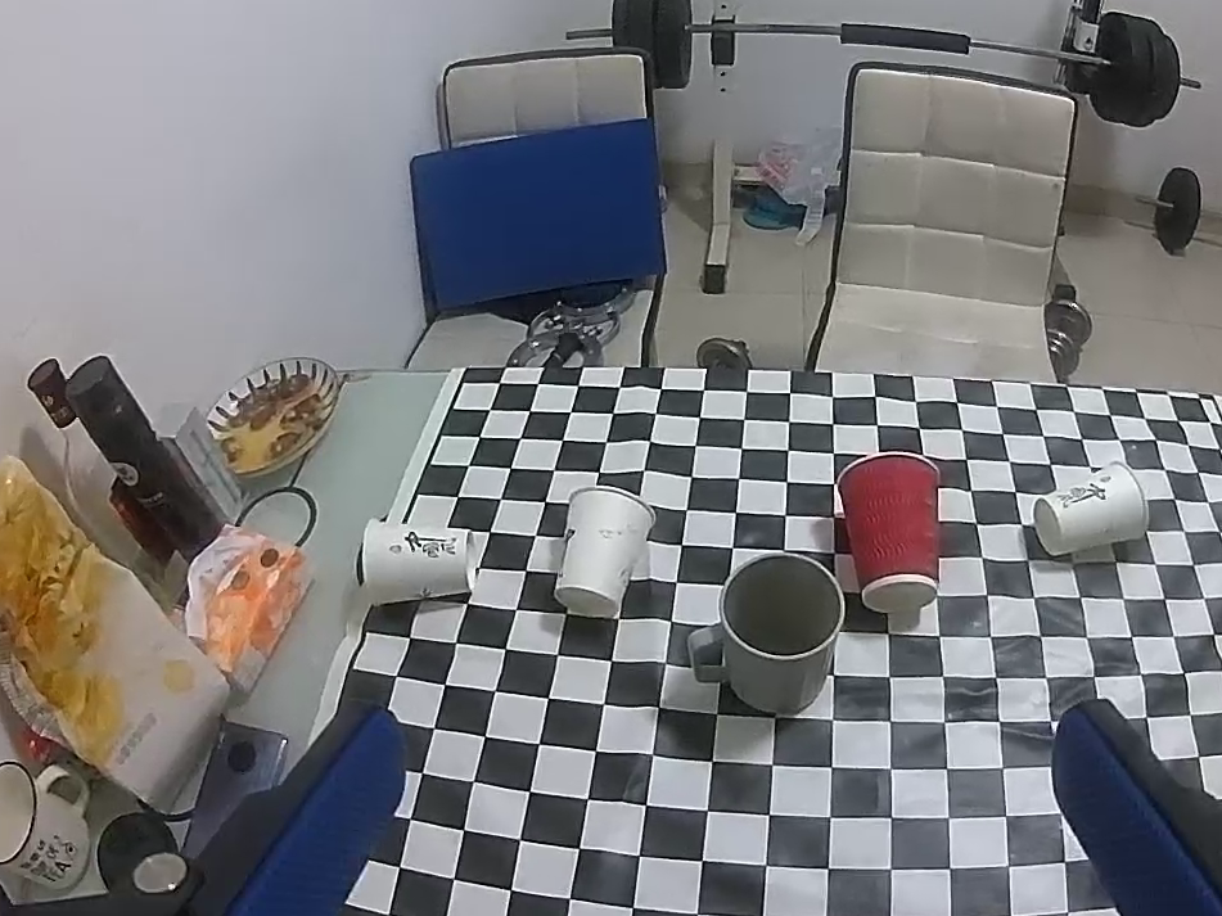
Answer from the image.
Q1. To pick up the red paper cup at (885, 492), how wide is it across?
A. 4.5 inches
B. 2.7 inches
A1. B. 2.7 inches

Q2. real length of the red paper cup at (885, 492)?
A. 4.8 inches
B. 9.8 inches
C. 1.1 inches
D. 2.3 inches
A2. A. 4.8 inches

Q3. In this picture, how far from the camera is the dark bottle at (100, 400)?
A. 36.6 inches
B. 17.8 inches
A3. B. 17.8 inches

